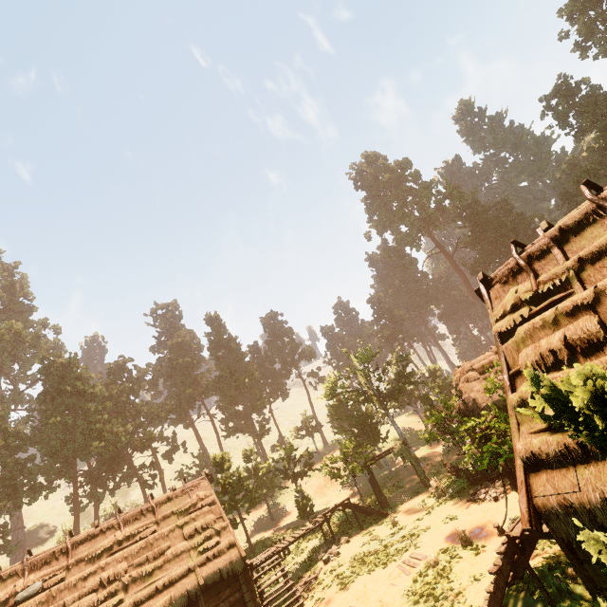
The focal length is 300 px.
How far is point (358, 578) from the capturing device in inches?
563

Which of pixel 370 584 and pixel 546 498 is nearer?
pixel 546 498

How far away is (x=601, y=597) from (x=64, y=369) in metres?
52.2

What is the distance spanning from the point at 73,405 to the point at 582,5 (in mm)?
90500

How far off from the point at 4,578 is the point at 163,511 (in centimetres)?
695

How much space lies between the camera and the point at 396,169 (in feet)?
202

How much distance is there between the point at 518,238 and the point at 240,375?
54.5 m

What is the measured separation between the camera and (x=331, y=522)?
26.0 m

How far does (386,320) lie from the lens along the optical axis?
65.7 m

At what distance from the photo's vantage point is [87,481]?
39344 mm

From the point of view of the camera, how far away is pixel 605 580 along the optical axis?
4691 millimetres

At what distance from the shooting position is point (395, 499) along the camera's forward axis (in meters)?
24.0

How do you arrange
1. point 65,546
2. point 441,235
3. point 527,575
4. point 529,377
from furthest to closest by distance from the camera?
point 441,235
point 65,546
point 527,575
point 529,377

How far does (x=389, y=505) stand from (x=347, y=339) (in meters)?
47.9

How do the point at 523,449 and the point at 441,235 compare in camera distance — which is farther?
the point at 441,235

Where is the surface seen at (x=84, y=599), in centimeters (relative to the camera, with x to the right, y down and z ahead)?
(-967, 1311, 1342)

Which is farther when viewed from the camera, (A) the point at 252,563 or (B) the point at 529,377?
(A) the point at 252,563

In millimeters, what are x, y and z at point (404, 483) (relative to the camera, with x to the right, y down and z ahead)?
(9137, 16257, 27453)

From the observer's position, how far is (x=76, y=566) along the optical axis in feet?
49.0

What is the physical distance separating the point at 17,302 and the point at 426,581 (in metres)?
76.2

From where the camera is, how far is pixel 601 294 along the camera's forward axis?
5.88m

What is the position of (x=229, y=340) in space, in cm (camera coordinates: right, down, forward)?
(-1460, 735, 5953)

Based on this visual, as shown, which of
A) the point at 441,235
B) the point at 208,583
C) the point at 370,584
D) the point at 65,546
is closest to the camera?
the point at 370,584
